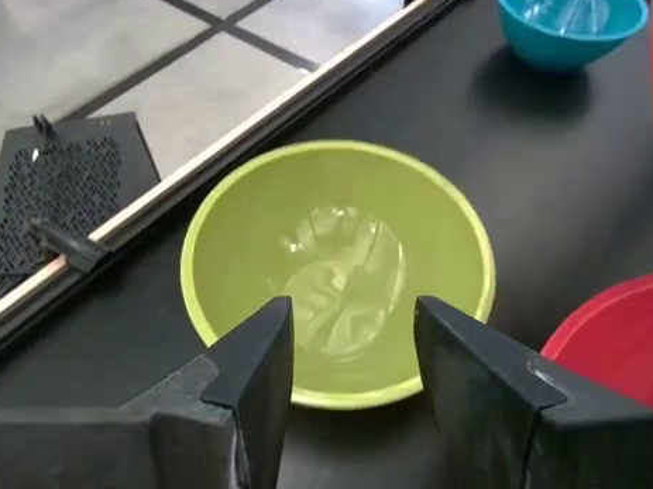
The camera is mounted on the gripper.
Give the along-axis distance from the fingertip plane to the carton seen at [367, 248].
No carton in view, so I can't say.

